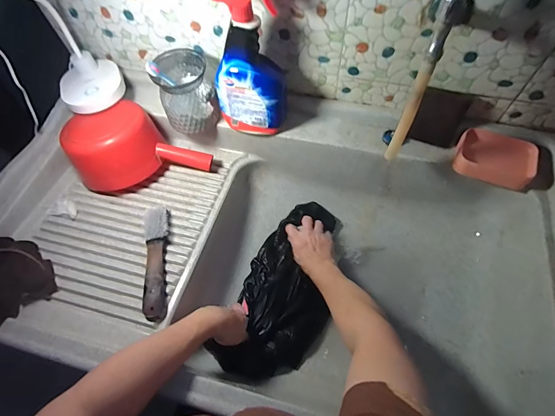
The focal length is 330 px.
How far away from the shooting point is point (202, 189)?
669mm

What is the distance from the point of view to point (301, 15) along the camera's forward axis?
52.2 cm

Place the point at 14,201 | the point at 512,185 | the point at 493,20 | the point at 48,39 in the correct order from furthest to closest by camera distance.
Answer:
the point at 48,39 > the point at 14,201 > the point at 512,185 > the point at 493,20

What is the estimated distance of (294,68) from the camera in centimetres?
60.8

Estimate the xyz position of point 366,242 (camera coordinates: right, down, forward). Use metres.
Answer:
(0.201, 0.078, 0.735)

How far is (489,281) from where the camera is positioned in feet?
2.02

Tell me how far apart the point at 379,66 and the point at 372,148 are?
14.3 cm

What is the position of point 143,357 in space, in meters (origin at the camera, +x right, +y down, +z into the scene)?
(-0.163, 0.183, 0.397)

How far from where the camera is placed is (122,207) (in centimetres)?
65.5

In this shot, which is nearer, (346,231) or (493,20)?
(493,20)

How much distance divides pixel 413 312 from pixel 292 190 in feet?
1.19

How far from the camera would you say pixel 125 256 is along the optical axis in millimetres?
583

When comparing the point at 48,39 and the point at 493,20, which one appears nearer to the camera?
the point at 493,20

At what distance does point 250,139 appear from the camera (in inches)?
26.53

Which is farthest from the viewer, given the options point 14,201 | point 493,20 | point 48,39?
point 48,39

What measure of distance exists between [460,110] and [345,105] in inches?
8.08

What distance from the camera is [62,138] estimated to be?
0.61m

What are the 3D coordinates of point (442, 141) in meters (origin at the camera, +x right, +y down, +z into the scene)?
(0.309, -0.124, 0.609)

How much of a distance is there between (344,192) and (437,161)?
0.672 ft

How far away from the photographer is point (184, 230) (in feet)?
2.02

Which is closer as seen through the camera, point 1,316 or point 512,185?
point 1,316

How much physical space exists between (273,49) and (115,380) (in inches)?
21.91

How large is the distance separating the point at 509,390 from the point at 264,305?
411mm
